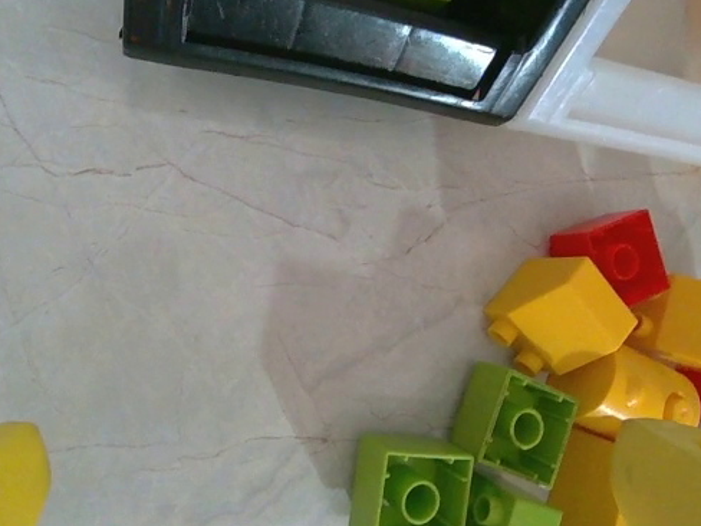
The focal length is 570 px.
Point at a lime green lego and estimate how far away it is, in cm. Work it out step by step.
Position in the image: (410, 495)
Opposite edges: (352, 490), (466, 505)
Apparent size = sqrt((466 - 352)^2 + (505 - 490)^2) = 115 px
Real size ≈ 3.6 cm
Distance from the camera = focal length * real size / apparent size = 570 * 3.6 / 115 = 17.8 cm
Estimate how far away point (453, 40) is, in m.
0.161
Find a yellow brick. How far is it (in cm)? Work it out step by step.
Position in the image: (556, 311)
Opposite edges: (518, 269), (590, 361)
Apparent size = sqrt((590 - 518)^2 + (361 - 269)^2) = 117 px
Real size ≈ 4.0 cm
Distance from the camera = focal length * real size / apparent size = 570 * 4.0 / 117 = 19.5 cm
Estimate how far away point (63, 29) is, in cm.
16.8
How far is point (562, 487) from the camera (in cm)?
21.0
